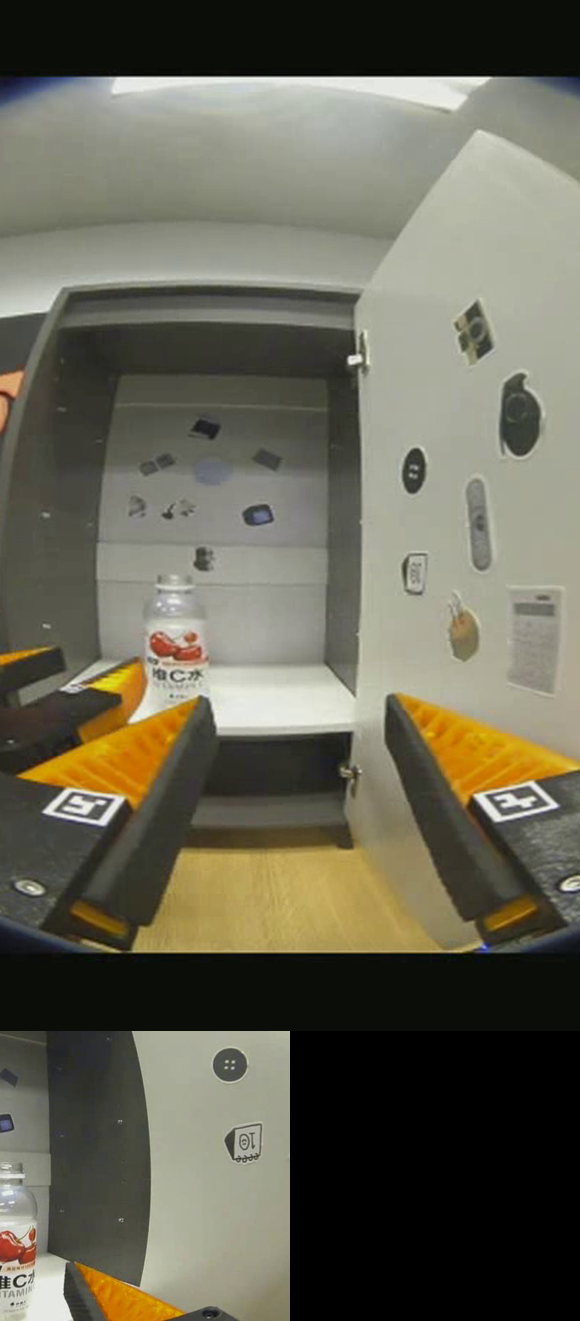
Comparing the bottle at (x=5, y=1245) and the spot at pixel (x=15, y=1090), the more distant object is the spot at pixel (x=15, y=1090).
The spot at pixel (x=125, y=1244) has a depth from the camera of 38.9 cm.
Of the spot at pixel (x=24, y=1033) and the spot at pixel (x=149, y=1113), the one sitting further away is the spot at pixel (x=24, y=1033).
The estimated depth of the spot at pixel (x=39, y=1191) from the camera is 51.1 cm.
The real-world distance between the spot at pixel (x=15, y=1090) and the spot at pixel (x=149, y=1113) is approximately 31.0 cm.
The distance from the camera to the spot at pixel (x=186, y=1131) is 31.7 cm.
Measured in 3D, the distance from the spot at pixel (x=28, y=1151) to the bottle at (x=5, y=1245) is 33.4 cm.
